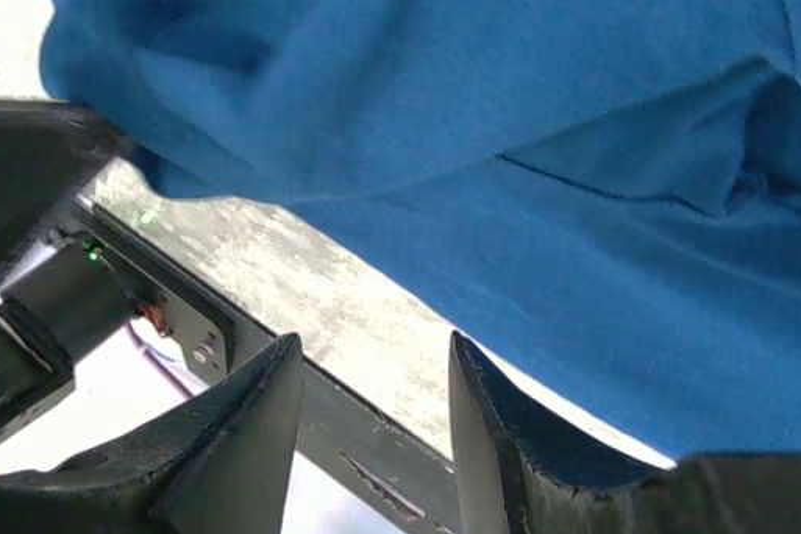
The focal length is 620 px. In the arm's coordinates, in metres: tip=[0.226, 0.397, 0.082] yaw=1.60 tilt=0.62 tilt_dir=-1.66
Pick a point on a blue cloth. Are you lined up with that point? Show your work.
Blue cloth: at (508, 86)
Spot straight below the gripper: (490, 219)
Gap right in the image ≈ 0.008 m
Gap up in the image ≈ 0.054 m
Image right, in the arm's axes = (cos(yaw), sin(yaw)) = (cos(1.60), sin(1.60)) = (-0.029, 1.000)
Image up, in the arm's axes = (-sin(yaw), cos(yaw)) = (-1.000, -0.029)
Move = gap right × image right + gap up × image up = 0.008 × (-0.029, 1.000) + 0.054 × (-1.000, -0.029) = (-0.054, 0.006) m
Goal = tip + move = (0.226, 0.397) + (-0.054, 0.006) = (0.172, 0.403) m
Distance to move = √((-0.054)² + 0.006²) = 0.054 m
Lined up (within 0.02 m)? 0.054 ≥ 0.02, so no
